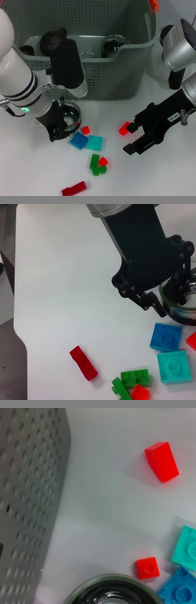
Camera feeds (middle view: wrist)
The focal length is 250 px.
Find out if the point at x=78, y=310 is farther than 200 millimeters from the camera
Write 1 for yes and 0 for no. 1
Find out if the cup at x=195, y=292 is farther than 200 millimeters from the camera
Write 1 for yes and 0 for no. 1
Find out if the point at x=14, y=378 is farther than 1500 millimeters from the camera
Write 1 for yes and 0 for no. 0
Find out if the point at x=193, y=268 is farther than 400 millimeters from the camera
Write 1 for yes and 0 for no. 0
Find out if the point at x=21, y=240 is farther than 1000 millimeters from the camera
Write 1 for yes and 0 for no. 0
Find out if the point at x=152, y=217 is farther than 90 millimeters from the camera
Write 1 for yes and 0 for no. 1
